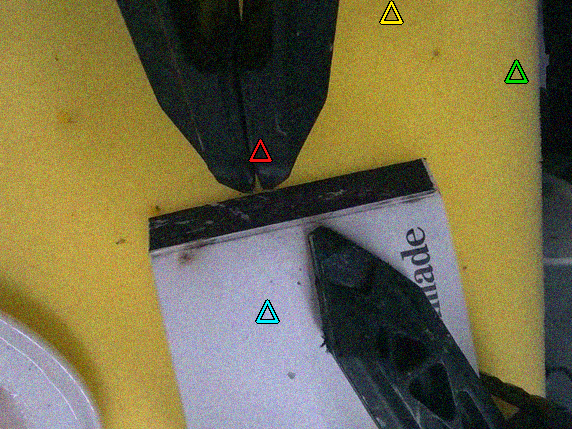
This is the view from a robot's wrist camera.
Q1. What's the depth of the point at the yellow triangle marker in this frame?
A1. around 9.5 centimeters

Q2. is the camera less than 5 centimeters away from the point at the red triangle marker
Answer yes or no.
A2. no

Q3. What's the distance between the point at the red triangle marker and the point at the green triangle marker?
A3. around 8.4 centimeters

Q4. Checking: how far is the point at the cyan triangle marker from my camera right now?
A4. around 9.7 centimeters

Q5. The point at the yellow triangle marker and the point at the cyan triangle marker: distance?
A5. around 8.9 centimeters

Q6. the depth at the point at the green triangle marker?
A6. around 10.3 centimeters

